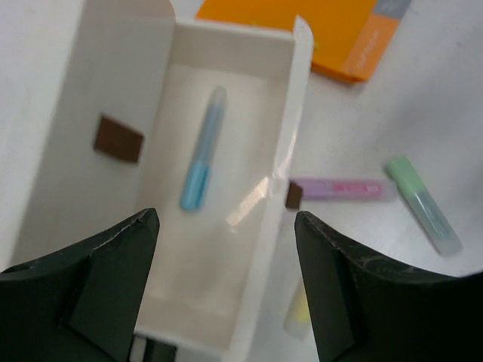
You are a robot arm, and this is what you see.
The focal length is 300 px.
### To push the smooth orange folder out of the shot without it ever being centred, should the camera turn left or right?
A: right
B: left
B

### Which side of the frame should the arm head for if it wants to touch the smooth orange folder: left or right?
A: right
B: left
A

